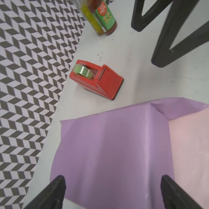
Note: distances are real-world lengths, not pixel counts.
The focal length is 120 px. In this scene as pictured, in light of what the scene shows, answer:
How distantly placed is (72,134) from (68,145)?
2.0 centimetres

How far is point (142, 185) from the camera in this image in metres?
0.121

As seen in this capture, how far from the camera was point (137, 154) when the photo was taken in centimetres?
13.6

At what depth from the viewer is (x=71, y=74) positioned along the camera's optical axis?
13.69 inches

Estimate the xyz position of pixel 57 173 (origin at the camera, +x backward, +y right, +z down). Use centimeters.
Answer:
(-21.0, -8.5, 11.9)

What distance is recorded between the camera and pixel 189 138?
17.7cm

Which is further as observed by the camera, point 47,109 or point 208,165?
point 47,109

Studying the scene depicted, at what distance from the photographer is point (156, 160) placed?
0.444 feet

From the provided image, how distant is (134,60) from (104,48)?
0.506 ft

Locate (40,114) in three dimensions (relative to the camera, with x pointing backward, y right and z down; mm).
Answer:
(-485, -265, 40)

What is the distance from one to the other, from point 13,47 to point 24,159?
0.390m

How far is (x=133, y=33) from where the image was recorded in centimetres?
35.7

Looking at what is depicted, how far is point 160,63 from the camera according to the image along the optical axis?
0.360 ft

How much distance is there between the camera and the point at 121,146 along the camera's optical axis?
15.3cm

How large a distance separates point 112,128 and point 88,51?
1.316 ft

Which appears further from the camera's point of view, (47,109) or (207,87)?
(47,109)

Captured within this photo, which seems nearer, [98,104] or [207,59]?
[207,59]
